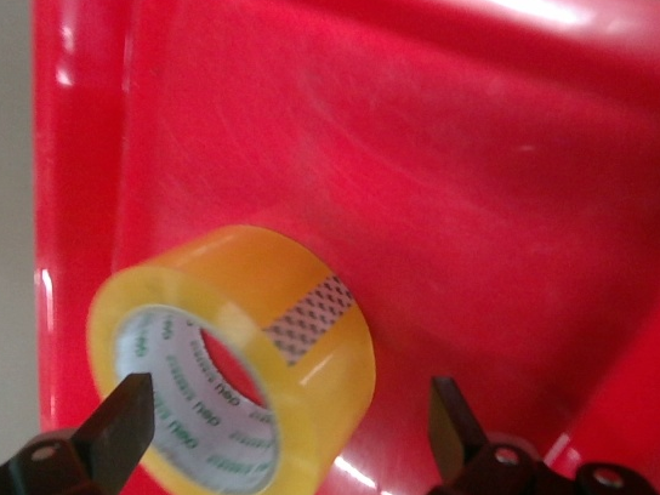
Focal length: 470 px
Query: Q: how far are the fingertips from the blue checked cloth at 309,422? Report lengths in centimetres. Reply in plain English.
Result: I can't find the blue checked cloth in this picture.
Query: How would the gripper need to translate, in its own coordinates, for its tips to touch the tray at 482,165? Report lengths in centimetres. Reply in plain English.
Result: To bring the fingertips to the tray at 482,165, the gripper must move 6 cm right, 8 cm up and 1 cm back.
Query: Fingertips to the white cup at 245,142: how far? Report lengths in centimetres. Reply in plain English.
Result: No white cup in view, so I can't say.
